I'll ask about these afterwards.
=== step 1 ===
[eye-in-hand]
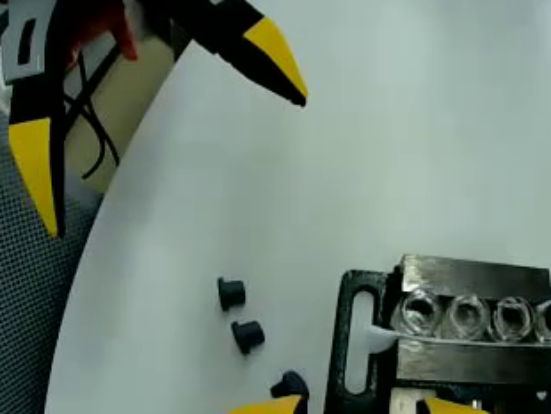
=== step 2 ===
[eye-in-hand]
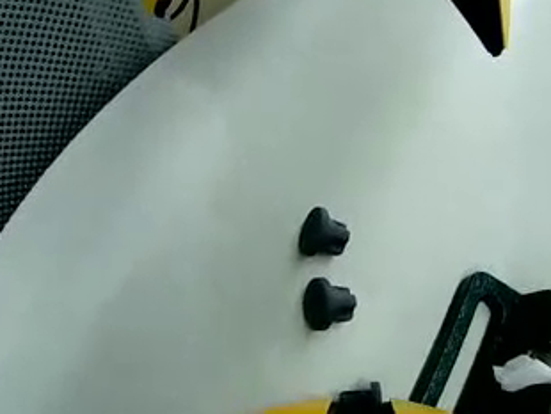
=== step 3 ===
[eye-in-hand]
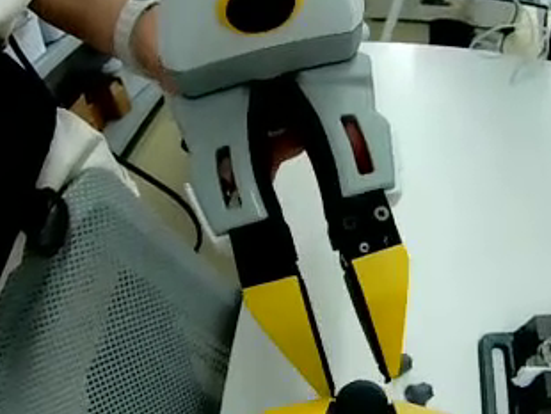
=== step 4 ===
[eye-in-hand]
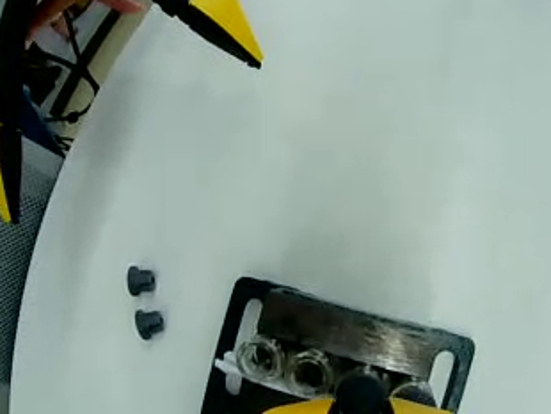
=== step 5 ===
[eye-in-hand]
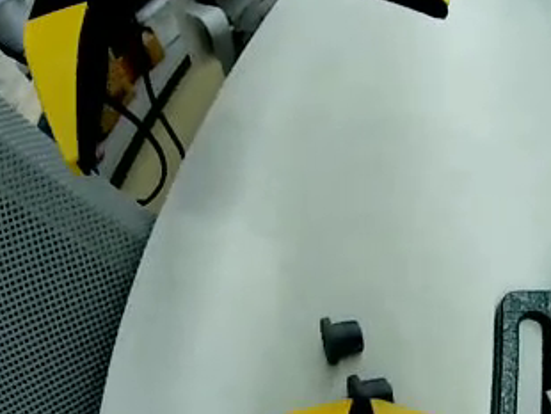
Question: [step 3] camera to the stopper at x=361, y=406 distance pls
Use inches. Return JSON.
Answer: {"value_in": 4.3}

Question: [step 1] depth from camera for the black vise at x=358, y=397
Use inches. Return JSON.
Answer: {"value_in": 6.6}

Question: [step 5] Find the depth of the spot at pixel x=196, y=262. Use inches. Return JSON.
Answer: {"value_in": 7.4}

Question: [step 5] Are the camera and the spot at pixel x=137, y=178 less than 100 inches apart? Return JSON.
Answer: {"value": true}

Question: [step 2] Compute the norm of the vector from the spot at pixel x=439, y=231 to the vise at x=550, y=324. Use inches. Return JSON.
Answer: {"value_in": 2.5}

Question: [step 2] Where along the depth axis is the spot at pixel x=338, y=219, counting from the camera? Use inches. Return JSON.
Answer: {"value_in": 5.9}

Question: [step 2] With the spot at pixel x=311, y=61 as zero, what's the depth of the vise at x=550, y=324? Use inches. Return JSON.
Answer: {"value_in": -3.2}

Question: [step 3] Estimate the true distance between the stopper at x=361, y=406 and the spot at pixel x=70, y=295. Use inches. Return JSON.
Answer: {"value_in": 7.1}

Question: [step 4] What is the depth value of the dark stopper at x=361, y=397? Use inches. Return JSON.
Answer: {"value_in": 4.5}

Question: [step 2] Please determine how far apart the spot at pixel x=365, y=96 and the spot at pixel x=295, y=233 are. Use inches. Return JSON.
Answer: {"value_in": 3.2}

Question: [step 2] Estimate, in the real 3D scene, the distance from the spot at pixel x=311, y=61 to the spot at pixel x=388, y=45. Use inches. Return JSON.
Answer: {"value_in": 2.0}

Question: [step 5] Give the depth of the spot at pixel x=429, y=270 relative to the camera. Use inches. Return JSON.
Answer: {"value_in": 5.6}

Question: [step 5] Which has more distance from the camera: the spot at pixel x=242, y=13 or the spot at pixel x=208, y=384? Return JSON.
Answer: {"value": "spot at pixel x=242, y=13"}

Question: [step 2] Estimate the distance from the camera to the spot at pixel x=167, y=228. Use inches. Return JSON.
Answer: {"value_in": 5.6}

